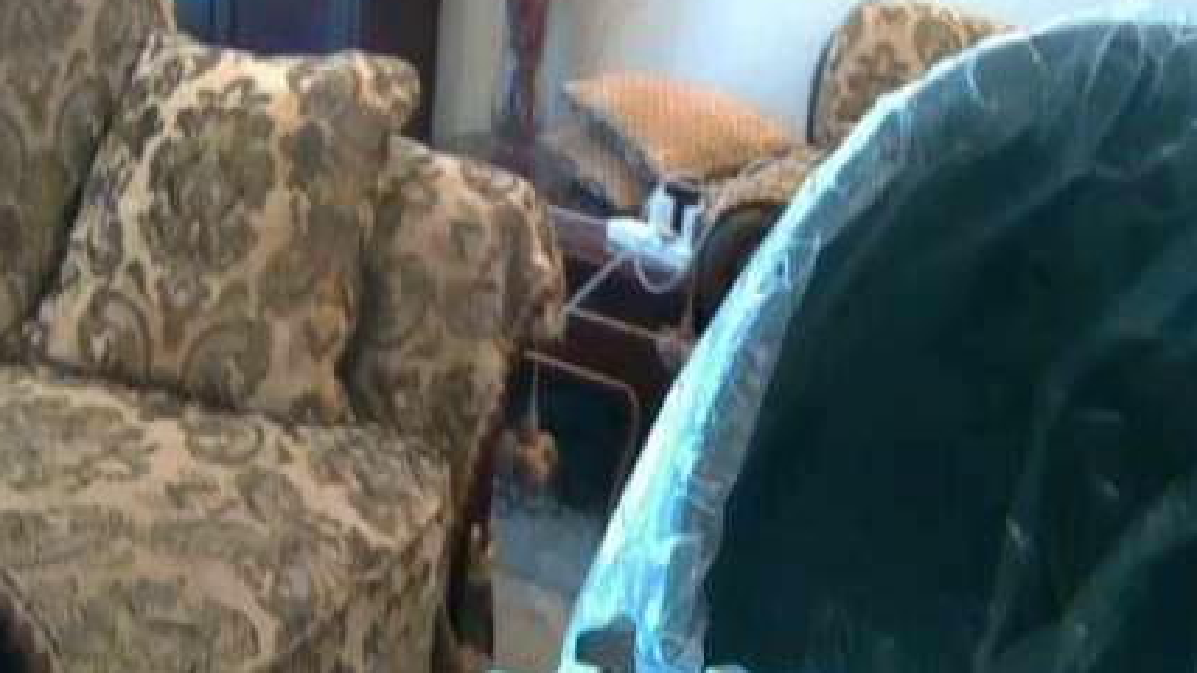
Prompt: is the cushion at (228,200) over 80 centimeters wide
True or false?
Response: false

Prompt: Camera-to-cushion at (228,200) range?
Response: 111.6 centimeters

